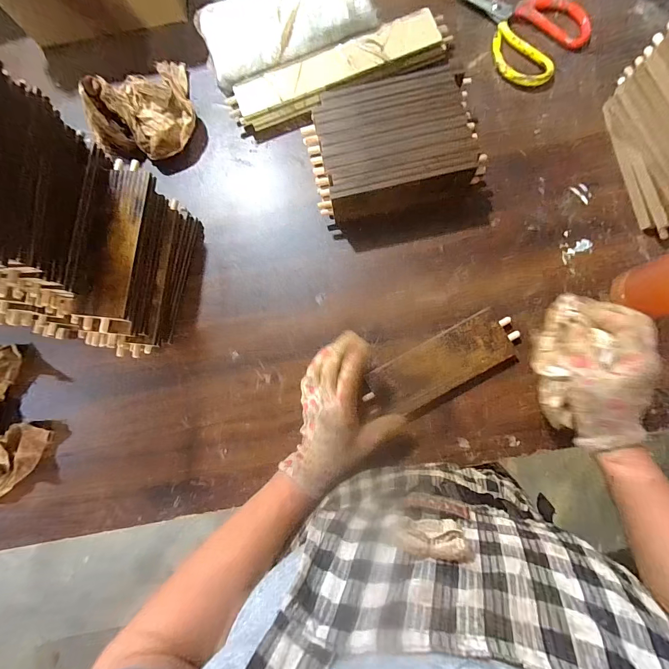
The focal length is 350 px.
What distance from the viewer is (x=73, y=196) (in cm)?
37.9

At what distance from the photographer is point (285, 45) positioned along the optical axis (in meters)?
0.46

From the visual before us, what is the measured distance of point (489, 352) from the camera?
42.0 cm

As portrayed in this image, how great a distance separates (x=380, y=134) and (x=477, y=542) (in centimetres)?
42.2

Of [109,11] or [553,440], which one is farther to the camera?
[109,11]

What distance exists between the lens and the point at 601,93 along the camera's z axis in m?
0.46

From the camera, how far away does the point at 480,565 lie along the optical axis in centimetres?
19.9

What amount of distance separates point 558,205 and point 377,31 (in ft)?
1.09

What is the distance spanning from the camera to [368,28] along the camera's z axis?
1.517 feet

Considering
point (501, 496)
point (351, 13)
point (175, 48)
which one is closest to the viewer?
point (501, 496)

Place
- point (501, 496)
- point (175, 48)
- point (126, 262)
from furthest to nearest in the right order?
point (175, 48)
point (126, 262)
point (501, 496)

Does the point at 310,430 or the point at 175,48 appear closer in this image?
the point at 310,430

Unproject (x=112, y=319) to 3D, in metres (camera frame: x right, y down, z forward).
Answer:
(-0.253, -0.017, 0.395)

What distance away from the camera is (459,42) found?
1.590 ft

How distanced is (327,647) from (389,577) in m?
0.05

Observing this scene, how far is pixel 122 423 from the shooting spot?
0.46 metres

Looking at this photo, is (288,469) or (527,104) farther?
(527,104)

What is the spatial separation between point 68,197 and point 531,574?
1.700 feet

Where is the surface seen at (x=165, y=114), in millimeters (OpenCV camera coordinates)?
(-235, -305, 481)

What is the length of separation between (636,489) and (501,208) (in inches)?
13.41

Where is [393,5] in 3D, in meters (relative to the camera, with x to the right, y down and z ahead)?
(0.084, -0.473, 0.498)

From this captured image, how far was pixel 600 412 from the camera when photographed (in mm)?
316

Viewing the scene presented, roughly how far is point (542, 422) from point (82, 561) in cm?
153.0
